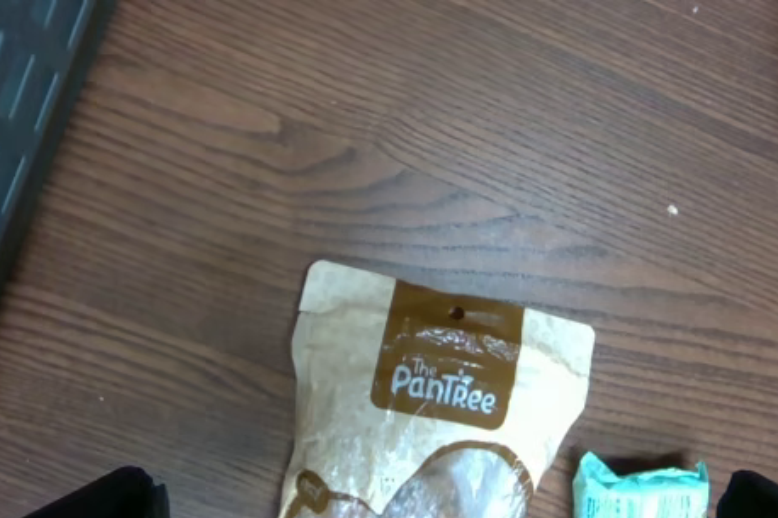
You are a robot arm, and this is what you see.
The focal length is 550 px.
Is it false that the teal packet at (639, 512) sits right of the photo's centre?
No

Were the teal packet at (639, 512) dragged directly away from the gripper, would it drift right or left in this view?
Right

